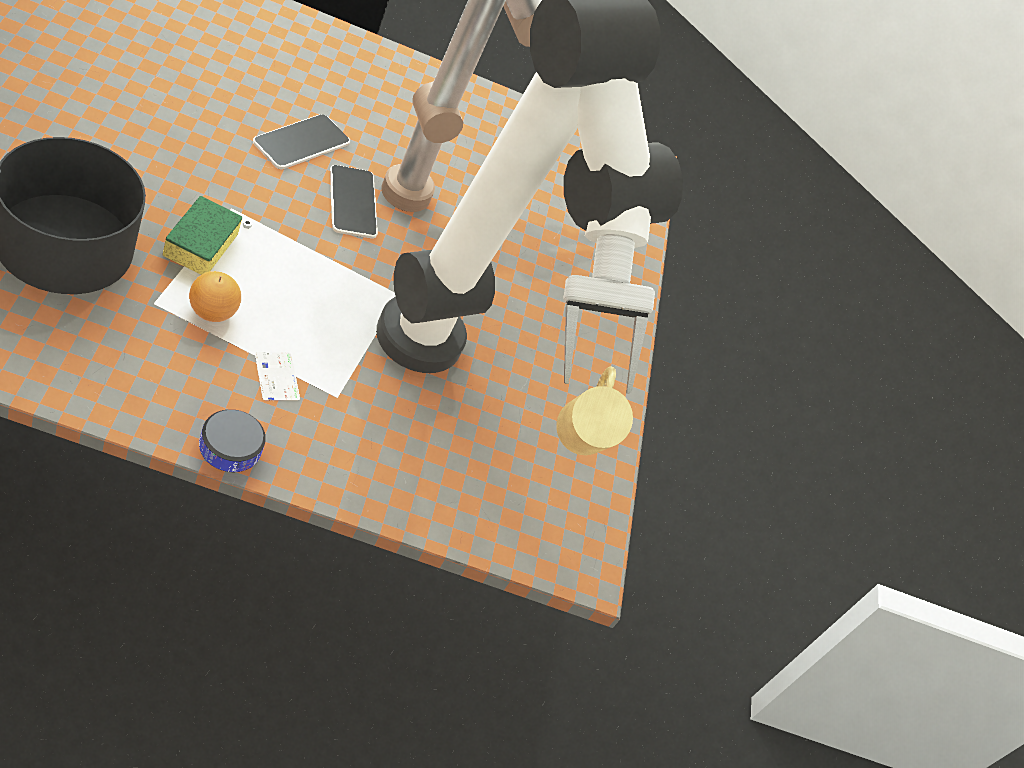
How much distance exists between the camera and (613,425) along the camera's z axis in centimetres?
154.7

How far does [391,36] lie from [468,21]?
2.087 meters

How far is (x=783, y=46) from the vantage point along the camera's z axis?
431.0 centimetres

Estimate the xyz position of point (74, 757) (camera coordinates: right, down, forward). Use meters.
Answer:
(-0.778, 0.664, 2.288)

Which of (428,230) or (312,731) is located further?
(312,731)

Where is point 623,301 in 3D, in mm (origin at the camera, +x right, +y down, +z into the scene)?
(139, -103, 1608)

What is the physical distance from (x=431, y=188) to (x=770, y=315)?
5.843ft

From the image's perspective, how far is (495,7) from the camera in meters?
1.877

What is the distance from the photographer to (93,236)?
6.205 ft

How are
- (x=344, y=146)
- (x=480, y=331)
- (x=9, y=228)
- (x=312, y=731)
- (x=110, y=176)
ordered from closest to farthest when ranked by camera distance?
(x=9, y=228)
(x=110, y=176)
(x=480, y=331)
(x=344, y=146)
(x=312, y=731)

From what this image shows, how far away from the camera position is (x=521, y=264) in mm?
2178

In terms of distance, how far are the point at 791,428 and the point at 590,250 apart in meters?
1.380

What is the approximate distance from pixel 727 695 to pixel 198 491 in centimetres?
123.6

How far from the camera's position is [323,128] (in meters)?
2.204

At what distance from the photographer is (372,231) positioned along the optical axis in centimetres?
209.2

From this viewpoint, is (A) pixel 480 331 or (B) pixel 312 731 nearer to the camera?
(A) pixel 480 331

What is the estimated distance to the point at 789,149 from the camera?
4268mm
